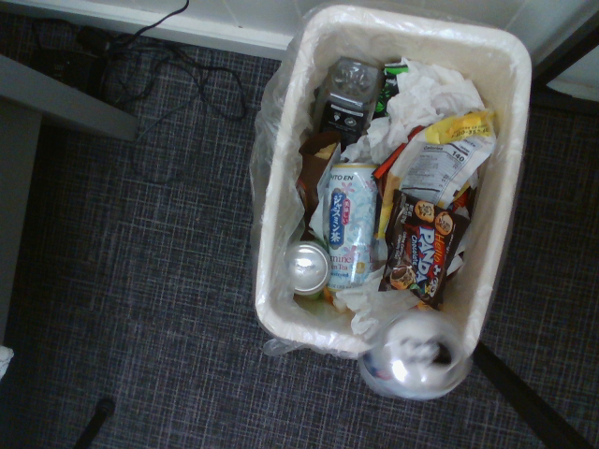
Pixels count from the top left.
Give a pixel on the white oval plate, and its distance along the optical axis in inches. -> I can't see the white oval plate here.
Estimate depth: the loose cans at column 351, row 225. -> That's 24in.
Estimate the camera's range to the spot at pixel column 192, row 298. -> I'd estimate 38in.
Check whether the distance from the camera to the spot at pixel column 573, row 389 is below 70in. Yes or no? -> Yes.
